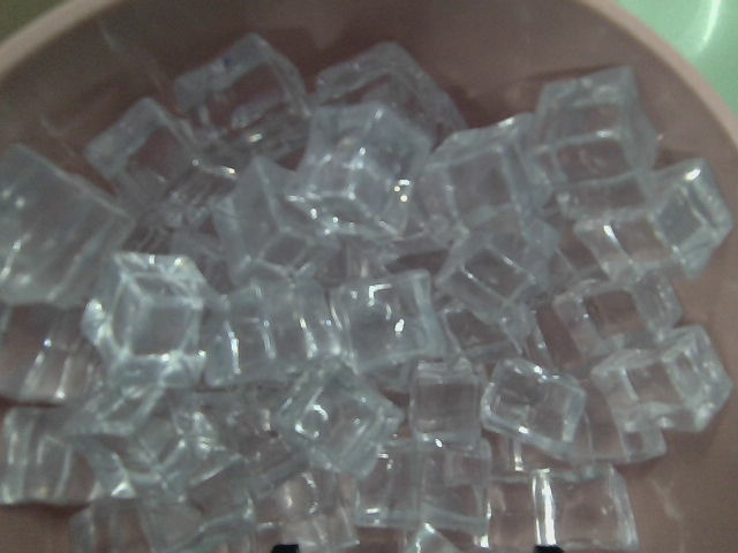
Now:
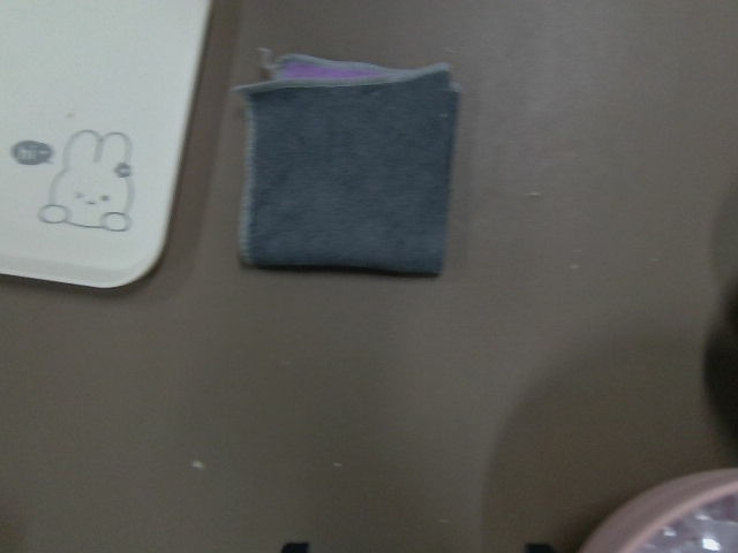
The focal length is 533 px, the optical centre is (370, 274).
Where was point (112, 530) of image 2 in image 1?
out of view
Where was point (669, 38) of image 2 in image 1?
out of view
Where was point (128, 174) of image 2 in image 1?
out of view
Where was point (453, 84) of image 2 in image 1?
out of view
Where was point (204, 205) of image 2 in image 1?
out of view
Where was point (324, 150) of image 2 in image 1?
out of view
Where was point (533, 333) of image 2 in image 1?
out of view
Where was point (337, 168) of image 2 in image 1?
out of view
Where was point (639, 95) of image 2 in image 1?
out of view
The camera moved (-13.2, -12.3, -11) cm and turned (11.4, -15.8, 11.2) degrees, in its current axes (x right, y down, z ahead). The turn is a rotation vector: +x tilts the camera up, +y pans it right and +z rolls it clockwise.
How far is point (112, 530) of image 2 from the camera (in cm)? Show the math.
Same point in image 1: out of view, so can't triangulate
Estimated depth ≈ 31.9 cm
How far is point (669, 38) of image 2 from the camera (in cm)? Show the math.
Same point in image 1: out of view, so can't triangulate
Estimated depth ≈ 32.7 cm
